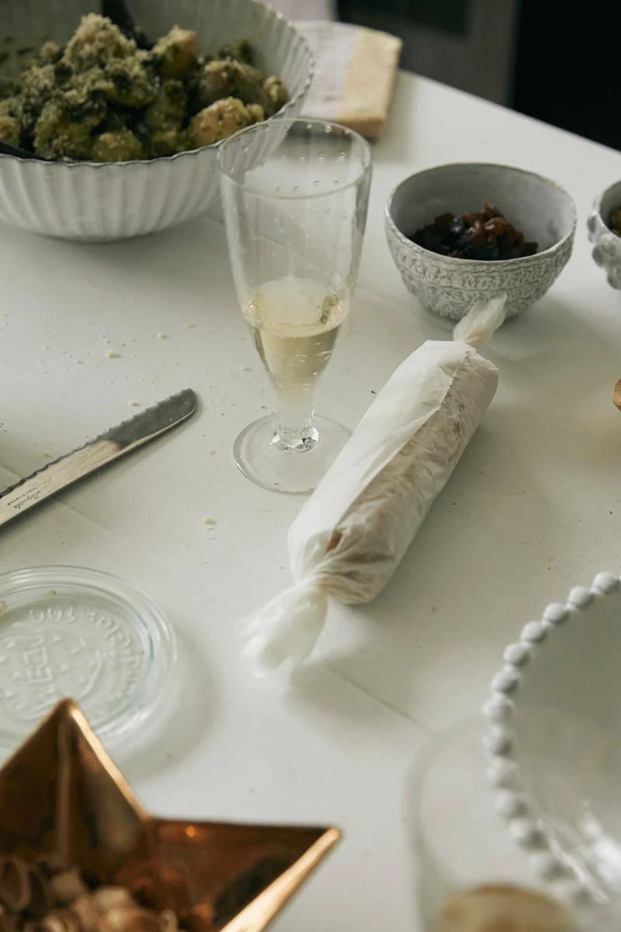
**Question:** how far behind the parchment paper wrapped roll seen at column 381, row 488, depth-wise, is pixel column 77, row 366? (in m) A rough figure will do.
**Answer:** 0.12 m, approximately.

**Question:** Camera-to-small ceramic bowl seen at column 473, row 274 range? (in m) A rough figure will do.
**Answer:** Approximately 0.78 m.

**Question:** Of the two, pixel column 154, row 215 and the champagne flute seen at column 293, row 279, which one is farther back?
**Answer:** Pixel column 154, row 215 is the more distant one.

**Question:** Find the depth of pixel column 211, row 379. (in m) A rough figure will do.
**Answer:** Roughly 0.78 m from the viewpoint.

